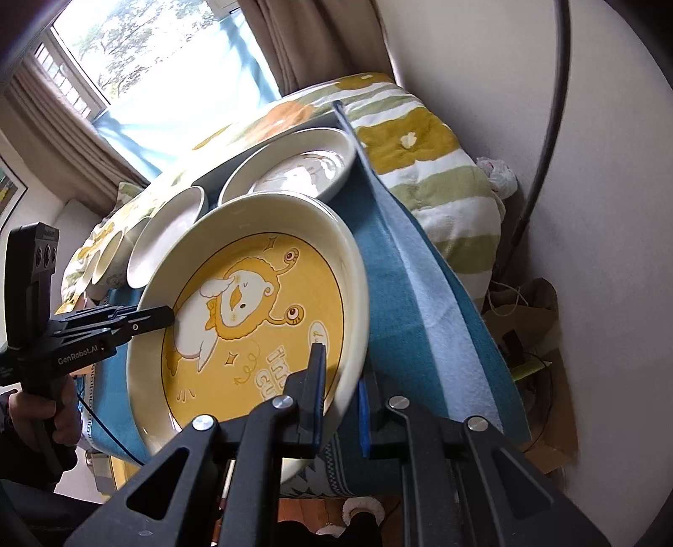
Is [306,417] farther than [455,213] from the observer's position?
No

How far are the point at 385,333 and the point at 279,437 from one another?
4.64 inches

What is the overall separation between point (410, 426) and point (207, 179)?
0.40 metres

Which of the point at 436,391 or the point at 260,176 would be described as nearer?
the point at 436,391

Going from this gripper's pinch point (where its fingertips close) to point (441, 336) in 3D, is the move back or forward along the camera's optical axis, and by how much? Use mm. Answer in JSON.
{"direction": "forward", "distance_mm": 24}

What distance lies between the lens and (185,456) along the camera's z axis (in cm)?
5.5

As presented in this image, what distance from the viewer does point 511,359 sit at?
0.56 meters

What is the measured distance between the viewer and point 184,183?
0.85 meters

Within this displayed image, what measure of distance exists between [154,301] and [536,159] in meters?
0.67

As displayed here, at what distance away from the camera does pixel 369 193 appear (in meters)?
0.24

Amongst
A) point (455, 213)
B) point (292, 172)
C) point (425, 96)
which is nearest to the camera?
point (292, 172)

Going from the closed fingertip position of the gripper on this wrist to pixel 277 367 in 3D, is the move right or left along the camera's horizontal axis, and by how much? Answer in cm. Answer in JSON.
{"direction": "left", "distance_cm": 3.5}

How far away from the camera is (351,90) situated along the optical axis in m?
0.73

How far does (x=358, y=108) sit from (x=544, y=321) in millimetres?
795

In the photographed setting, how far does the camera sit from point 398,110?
579mm

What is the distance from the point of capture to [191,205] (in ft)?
1.10

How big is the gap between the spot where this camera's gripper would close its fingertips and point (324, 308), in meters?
0.03

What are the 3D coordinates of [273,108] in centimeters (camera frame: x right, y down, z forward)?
(-25.8, -70.9, 83.0)

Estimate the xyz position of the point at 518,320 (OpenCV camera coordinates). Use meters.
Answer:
(0.429, 0.081, 0.502)

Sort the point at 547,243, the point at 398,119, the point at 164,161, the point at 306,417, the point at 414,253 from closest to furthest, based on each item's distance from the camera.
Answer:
the point at 306,417 < the point at 414,253 < the point at 547,243 < the point at 398,119 < the point at 164,161

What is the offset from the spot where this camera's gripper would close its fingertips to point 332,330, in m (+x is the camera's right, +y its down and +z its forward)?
(-0.004, -0.013, 0.007)

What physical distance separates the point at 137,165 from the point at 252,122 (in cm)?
100.4

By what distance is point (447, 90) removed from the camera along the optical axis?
1.879 ft

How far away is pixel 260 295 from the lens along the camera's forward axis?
16.7 cm

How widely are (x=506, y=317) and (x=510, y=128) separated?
0.44 m

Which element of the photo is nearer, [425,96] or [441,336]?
[441,336]

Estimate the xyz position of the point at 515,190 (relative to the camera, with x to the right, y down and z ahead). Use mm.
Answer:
(433, -235, 489)
